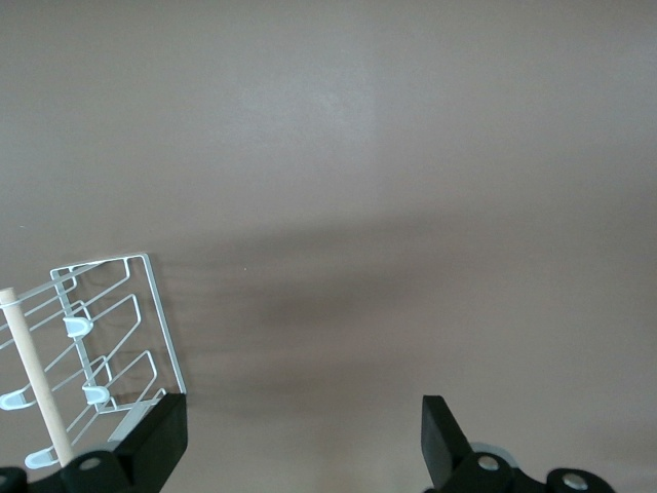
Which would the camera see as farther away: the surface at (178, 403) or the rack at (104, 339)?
rack at (104, 339)
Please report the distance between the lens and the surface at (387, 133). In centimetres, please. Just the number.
52.1
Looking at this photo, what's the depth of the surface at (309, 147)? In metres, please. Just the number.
0.523
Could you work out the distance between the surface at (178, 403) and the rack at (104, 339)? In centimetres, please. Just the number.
51.3
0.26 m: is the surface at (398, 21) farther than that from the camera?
Yes.
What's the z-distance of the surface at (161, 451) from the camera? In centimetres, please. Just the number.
12.9
